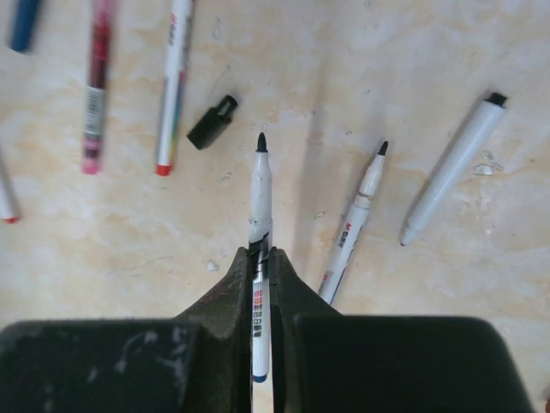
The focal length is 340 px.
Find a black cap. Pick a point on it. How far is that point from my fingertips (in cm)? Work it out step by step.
Where the fingertips would meet: at (266, 255), depth: about 14.9 cm
Black cap: at (216, 120), depth: about 18.6 cm
Forward = object depth - fingertip depth = 18.6 - 14.9 = 3.7 cm
Right of the fingertips: about -2.8 cm
Down from the fingertips: about -6.9 cm
Straight-line distance = sqrt(forward^2 + right^2 + down^2) = sqrt(3.7^2 + (-2.8)^2 + (-6.9)^2) = 8.3 cm
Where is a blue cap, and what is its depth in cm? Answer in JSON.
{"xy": [27, 15], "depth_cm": 20.4}
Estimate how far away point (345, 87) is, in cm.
17.1
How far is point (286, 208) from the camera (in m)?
0.20
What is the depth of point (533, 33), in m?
0.14
